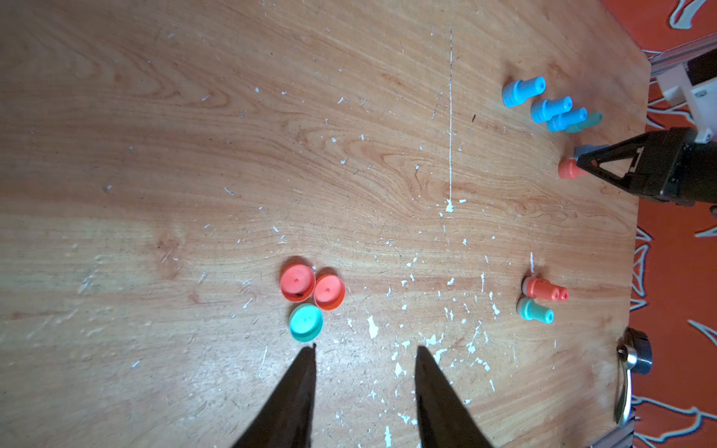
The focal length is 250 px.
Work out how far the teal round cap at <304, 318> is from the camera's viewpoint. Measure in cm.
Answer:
~19.6 centimetres
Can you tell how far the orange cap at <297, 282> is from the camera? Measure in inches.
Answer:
~7.6 inches
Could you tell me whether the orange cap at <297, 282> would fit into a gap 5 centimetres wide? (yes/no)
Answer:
yes
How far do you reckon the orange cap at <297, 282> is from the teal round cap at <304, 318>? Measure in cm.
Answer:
~2.7 centimetres
